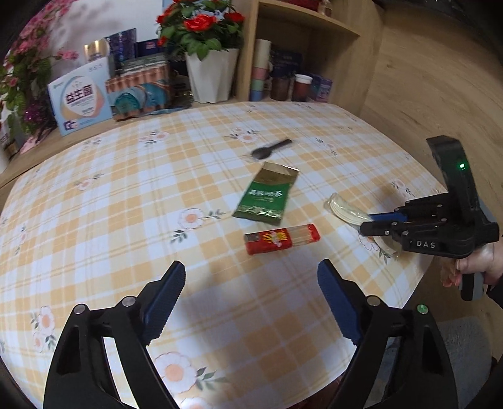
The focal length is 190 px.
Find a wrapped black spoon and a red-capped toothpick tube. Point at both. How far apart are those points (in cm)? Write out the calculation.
Wrapped black spoon: at (272, 148), depth ≈ 33.3 cm
Red-capped toothpick tube: at (281, 238), depth ≈ 19.8 cm
Offset across the image ≈ 13.9 cm
Depth offset = 33.3 - 19.8 = 13.5 cm
Distance = √(offset across the image² + depth offset²) = √(13.9² + 13.5²) = 19.4 cm
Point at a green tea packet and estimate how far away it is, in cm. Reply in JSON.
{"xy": [266, 198], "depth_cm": 22.9}
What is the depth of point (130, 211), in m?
0.214
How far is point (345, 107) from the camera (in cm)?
66.6
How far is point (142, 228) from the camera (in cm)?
20.0
